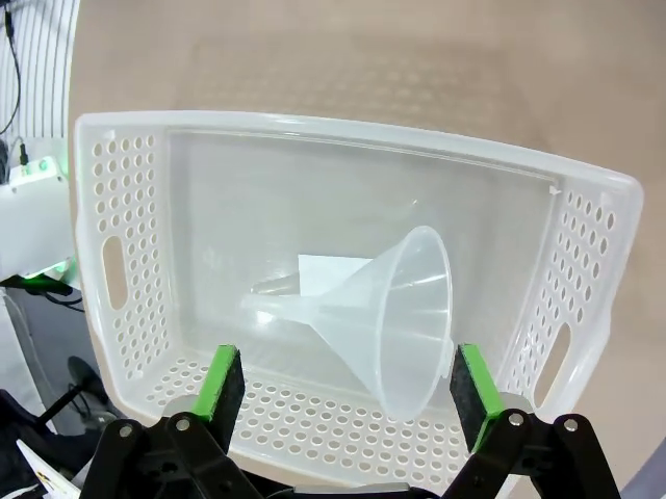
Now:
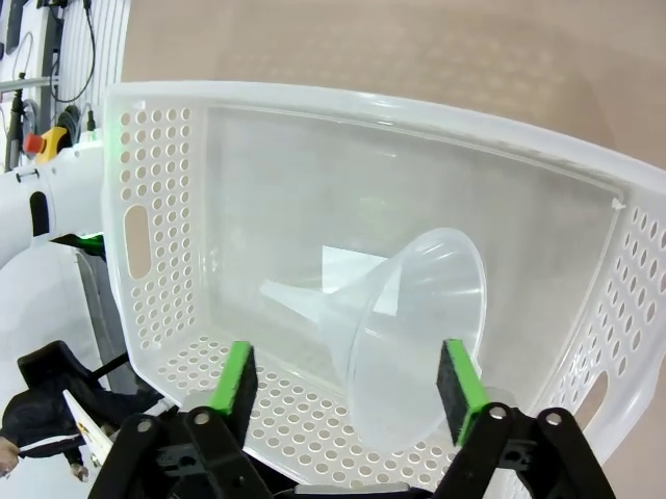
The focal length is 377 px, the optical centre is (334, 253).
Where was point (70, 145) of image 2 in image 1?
[3, 181]
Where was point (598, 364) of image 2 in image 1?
[558, 318]
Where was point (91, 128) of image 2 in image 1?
[23, 162]
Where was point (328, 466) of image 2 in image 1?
[334, 455]
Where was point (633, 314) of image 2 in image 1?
[581, 274]
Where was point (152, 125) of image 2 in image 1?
[121, 154]
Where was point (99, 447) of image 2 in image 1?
[62, 494]
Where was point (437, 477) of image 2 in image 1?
[431, 445]
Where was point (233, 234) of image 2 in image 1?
[204, 254]
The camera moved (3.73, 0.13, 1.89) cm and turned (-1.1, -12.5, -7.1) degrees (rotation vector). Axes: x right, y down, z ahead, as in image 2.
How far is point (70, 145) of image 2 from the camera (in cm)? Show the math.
Same point in image 1: (3, 181)
Lens distortion: too large to triangulate
Depth ~ 58.1 cm
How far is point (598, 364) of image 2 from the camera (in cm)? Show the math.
Same point in image 1: (558, 318)
Lens distortion: too large to triangulate
Depth ~ 12.8 cm
